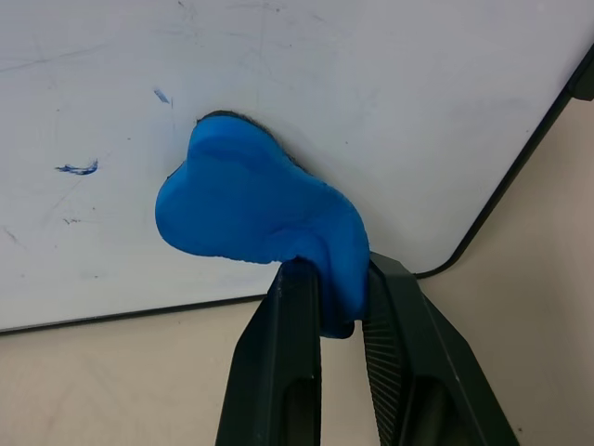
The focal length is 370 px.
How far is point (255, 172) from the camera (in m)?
0.083
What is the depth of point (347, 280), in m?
0.083
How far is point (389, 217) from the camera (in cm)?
11.2
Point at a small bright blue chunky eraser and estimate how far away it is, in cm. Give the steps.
Position in the image: (238, 202)
Opposite edges: (181, 165), (366, 274)
Size in pixels = sqrt((366 - 181)^2 + (274 - 165)^2) = 215 px
True size ≈ 4.8 cm
Distance = focal length * true size / size in pixels = 370 * 4.8 / 215 = 8.3 cm
